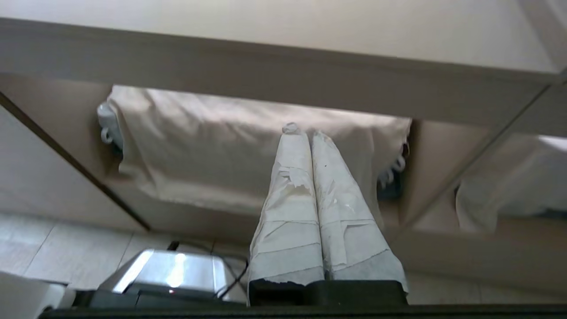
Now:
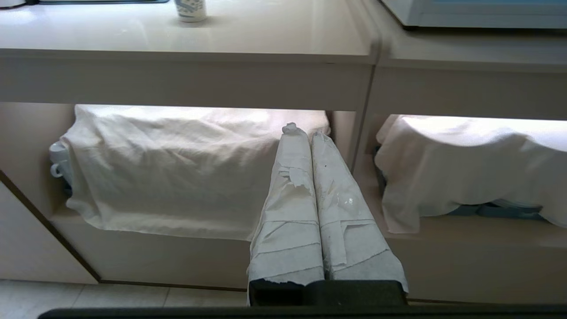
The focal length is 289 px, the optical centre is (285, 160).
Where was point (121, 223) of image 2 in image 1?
[176, 193]
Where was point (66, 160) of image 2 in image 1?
[115, 124]
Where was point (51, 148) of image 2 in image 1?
[99, 110]
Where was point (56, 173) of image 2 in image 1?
[107, 138]
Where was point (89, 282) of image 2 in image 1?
[137, 230]
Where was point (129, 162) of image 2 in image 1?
[183, 132]
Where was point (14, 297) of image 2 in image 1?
[74, 235]
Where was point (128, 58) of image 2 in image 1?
[214, 48]
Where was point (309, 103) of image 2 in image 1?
[437, 116]
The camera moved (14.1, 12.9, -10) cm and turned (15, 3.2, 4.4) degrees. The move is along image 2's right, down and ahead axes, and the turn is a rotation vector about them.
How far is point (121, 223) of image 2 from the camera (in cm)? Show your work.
Same point in image 1: (176, 193)
Lens distortion: small
Without the rotation = (176, 193) rotated by (-15, -3.2, -4.4) degrees = (155, 286)
Parallax in y = 286 - 223 = 63 px
Pixels from centre = 286 - 160 = 126 px
Depth = (focal length · move down - pixels from centre · move ahead) / parallax = (289 · 12.9 - 126 · (-10)) / 63 = (3728.1 - (-1260)) / 63 = 4988.1 / 63 = 79.2 cm
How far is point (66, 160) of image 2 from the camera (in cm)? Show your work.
Same point in image 1: (115, 124)
Lens distortion: small
Without the rotation = (115, 124) rotated by (-15, -3.2, -4.4) degrees = (92, 215)
Parallax in y = 215 - 160 = 55 px
Pixels from centre = 215 - 160 = 55 px
Depth = (focal length · move down - pixels from centre · move ahead) / parallax = (289 · 12.9 - 55 · (-10)) / 55 = (3728.1 - (-550)) / 55 = 4278.1 / 55 = 77.8 cm
